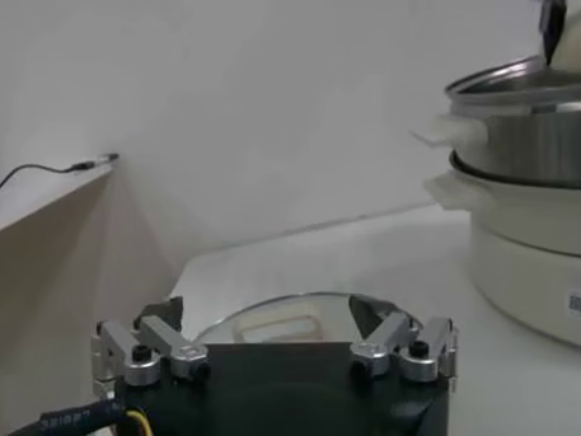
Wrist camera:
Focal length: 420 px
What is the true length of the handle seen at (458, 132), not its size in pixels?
Tip to tip, the handle seen at (458, 132) measures about 63 millimetres.

